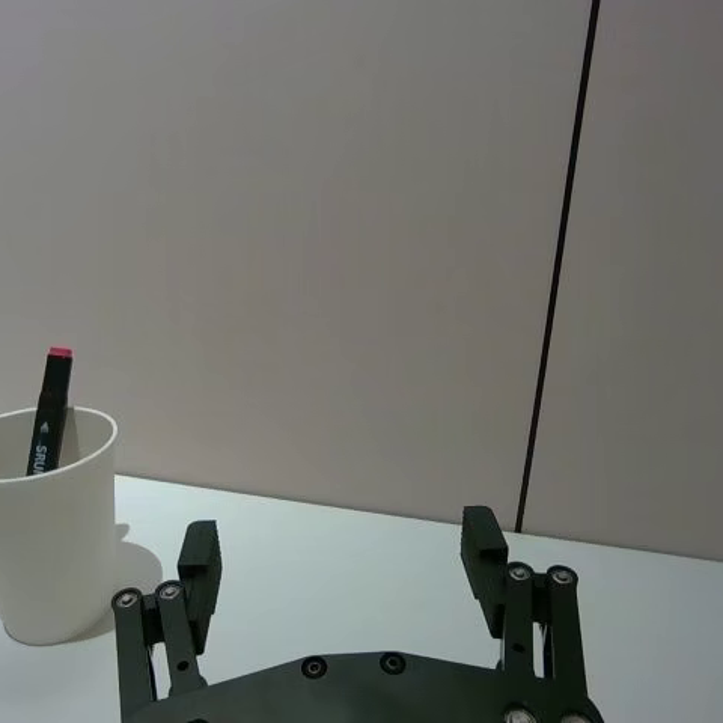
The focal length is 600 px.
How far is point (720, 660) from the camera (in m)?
0.329
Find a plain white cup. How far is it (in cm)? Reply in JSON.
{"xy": [39, 530], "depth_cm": 29.8}
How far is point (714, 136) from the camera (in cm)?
31.5
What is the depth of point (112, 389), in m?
0.472
